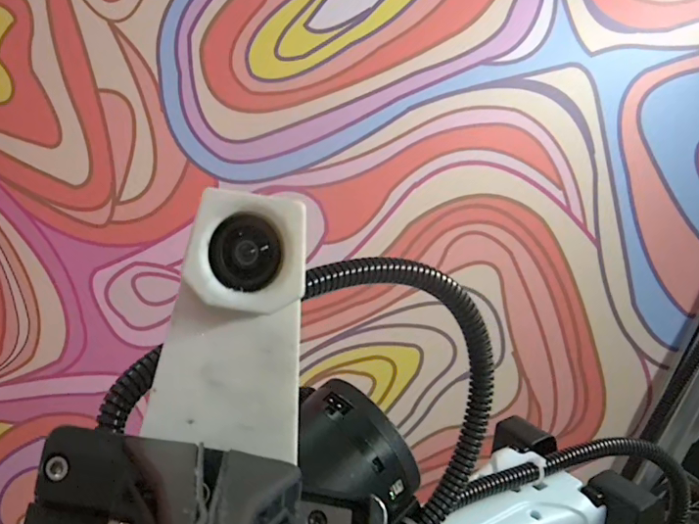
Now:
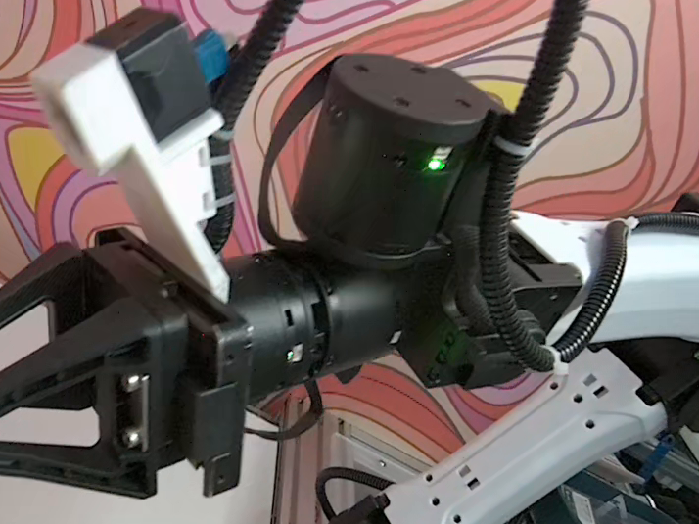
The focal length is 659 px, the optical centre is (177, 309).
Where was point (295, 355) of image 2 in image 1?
moved
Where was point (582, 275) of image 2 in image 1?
moved
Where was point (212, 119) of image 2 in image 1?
moved
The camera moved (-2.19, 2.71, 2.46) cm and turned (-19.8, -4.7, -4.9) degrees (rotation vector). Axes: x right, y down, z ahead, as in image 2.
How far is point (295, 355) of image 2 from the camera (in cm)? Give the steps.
Same point in image 1: it moved, so can't triangulate
Depth ≈ 25.9 cm
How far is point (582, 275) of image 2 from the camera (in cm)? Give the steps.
Same point in image 1: it moved, so can't triangulate
Depth ≈ 33.2 cm
